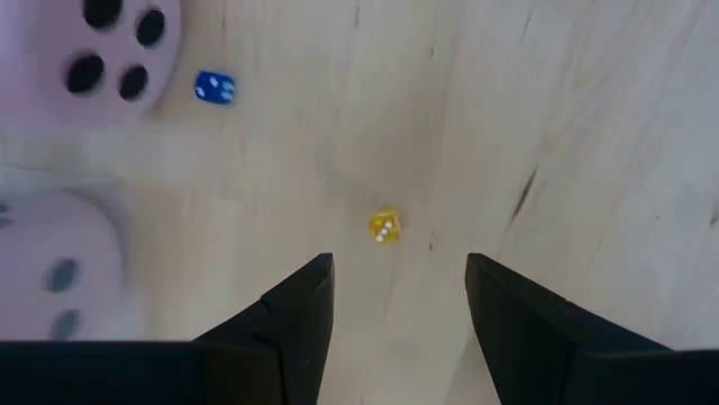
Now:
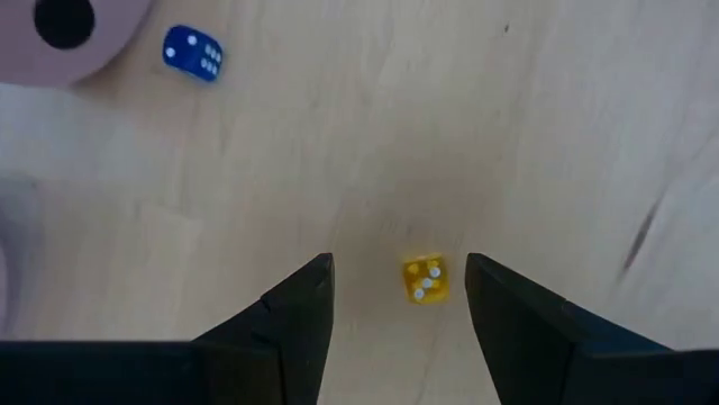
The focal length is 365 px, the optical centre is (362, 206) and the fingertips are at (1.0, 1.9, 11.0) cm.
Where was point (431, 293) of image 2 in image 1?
[388, 238]
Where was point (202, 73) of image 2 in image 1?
[223, 102]
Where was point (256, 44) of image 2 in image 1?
[257, 74]
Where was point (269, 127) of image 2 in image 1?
[273, 133]
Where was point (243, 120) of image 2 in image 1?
[255, 130]
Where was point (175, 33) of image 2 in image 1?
[202, 79]
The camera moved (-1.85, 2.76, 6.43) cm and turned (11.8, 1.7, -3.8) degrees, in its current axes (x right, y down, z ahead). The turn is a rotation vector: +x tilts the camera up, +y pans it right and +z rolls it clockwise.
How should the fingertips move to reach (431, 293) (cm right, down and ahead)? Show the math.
In image 1: (388, 238)
Lens distortion: small
Corrected for the turn = (388, 238) rotated by (-11.8, -1.7, 3.8) degrees = (373, 317)
Disparity in x = 373 − 431 = -58 px
Pixels from centre = 373 − 362 = 11 px
Depth = (focal length × move right − pixels from centre × move ahead) / disparity = (365 × (-1.85) − 11 × 6.43) / (-58) = (-675.25 − 70.73) / (-58) = -745.98 / (-58) = 12.9 cm
Right of the camera = (x − centre x) × depth / focal length = (431 − 362) × 12.9 / 365 = 2.4 cm
Down from the camera = (y − centre y) × depth / focal length = (293 − 206) × 12.9 / 365 = 3.1 cm
Offset = (right, down, depth) − fingertips = (2.4, 3.1, 12.9) − (1.0, 1.9, 11.0) = (1.4, 1.2, 1.9) cm
If I closed now, would that point be between the fingertips? maybe
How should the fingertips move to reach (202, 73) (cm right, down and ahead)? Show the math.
In image 1: (223, 102)
Lens distortion: small
Corrected for the turn = (223, 102) rotated by (-11.8, -1.7, 3.8) degrees = (221, 170)
Disparity in y = 170 − 73 = 97 px
Pixels from centre = 170 − 206 = -36 px
Depth = (focal length × move down − pixels from centre × move ahead) / disparity = (365 × 2.76 − (-36) × 6.43) / 97 = (1007.4 − (-231.48)) / 97 = 1238.88 / 97 = 12.8 cm
Right of the camera = (x − centre x) × depth / focal length = (202 − 362) × 12.8 / 365 = -5.6 cm
Down from the camera = (y − centre y) × depth / focal length = (73 − 206) × 12.8 / 365 = -4.7 cm
Offset = (right, down, depth) − fingertips = (-5.6, -4.7, 12.8) − (1.0, 1.9, 11.0) = (-6.6, -6.6, 1.8) cm
If I closed now, would that point be between the fingertips? no
